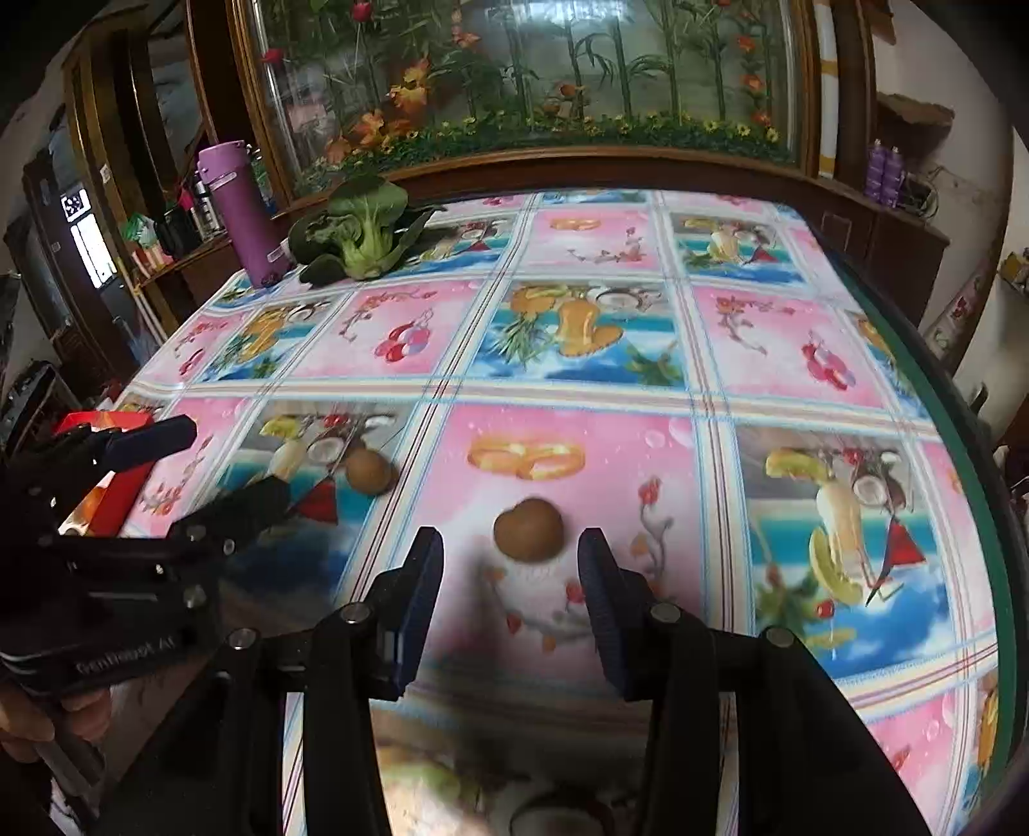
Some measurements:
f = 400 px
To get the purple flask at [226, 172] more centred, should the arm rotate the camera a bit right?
no

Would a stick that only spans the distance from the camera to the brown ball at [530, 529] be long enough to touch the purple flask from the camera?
no

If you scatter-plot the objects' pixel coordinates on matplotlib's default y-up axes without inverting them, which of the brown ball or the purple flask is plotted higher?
the brown ball

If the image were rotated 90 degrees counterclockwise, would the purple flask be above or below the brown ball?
below

